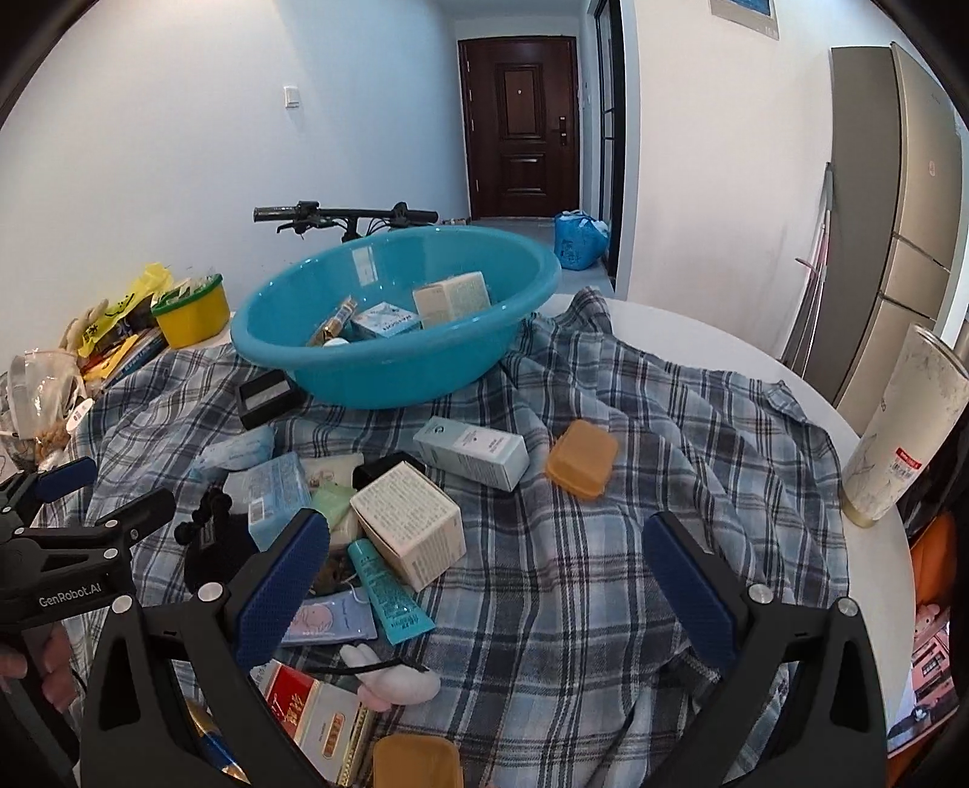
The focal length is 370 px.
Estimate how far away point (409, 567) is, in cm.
17.9
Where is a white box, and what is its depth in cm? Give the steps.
Position in the image: (459, 296)
Endpoints: (417, 309), (486, 288)
Size in the image = sqrt((486 - 417)^2 + (309 - 288)^2) = 72 px
Real size ≈ 7.9 cm
Distance = focal length * real size / size in the image = 370 * 7.9 / 72 = 40.6 cm
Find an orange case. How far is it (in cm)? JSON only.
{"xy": [583, 455], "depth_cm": 23.1}
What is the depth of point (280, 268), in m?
1.10
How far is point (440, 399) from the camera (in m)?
0.34
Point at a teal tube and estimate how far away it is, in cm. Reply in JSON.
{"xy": [401, 619], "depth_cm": 17.9}
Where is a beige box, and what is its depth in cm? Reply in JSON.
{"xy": [412, 524], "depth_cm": 18.3}
